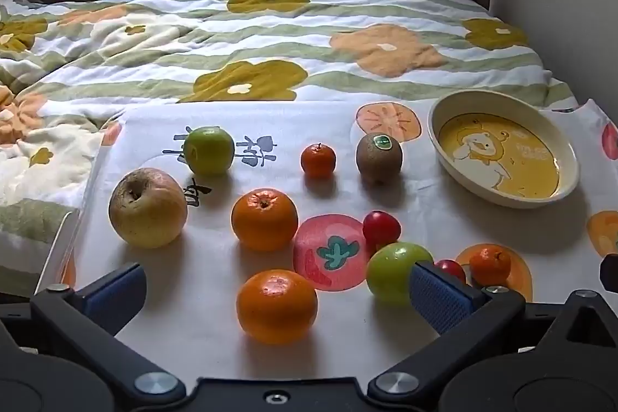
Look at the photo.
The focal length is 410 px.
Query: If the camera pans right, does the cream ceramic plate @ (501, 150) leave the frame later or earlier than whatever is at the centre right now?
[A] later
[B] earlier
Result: [A]
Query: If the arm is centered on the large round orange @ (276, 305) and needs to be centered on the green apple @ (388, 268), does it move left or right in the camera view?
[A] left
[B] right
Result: [B]
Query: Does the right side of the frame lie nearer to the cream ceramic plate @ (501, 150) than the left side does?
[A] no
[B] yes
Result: [B]
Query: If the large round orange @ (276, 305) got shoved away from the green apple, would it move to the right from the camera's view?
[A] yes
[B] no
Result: [B]
